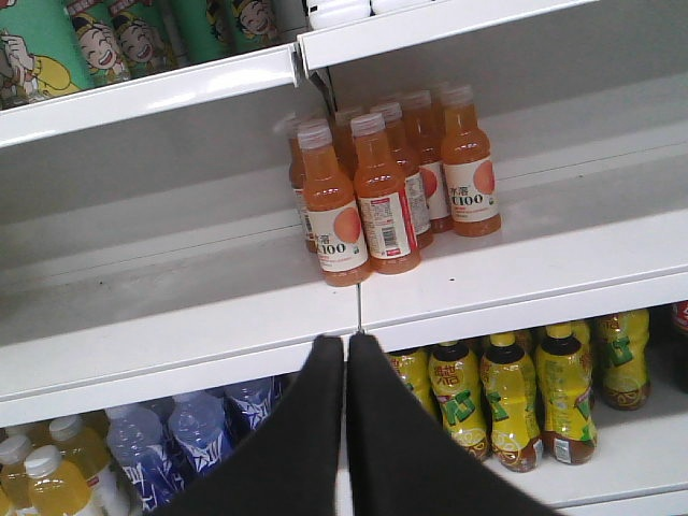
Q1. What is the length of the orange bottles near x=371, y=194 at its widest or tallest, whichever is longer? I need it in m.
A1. ~0.199 m

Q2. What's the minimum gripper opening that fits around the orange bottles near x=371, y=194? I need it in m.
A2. ~0.059 m

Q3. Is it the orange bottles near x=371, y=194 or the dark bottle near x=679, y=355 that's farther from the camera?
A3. the dark bottle

